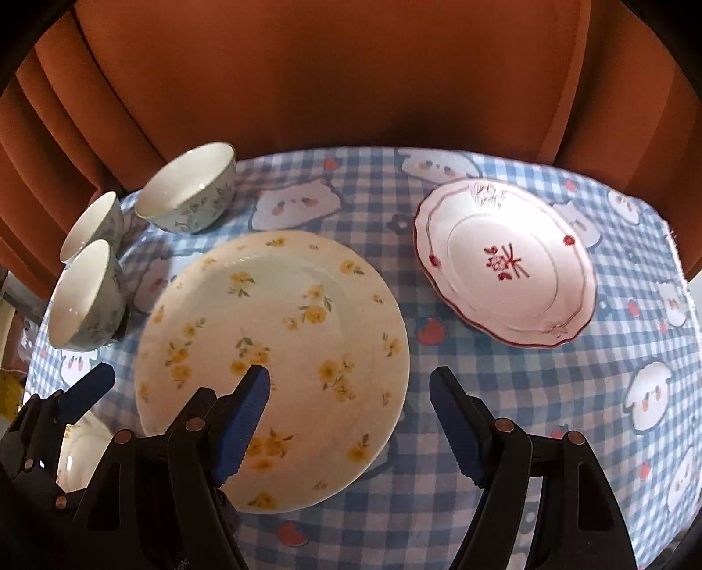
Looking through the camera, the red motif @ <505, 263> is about 21.1 cm away.
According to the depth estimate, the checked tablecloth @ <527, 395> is 16.2 cm from the camera.
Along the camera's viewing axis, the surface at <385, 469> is 15.2 cm out.
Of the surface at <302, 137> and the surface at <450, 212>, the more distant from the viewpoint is the surface at <302, 137>.
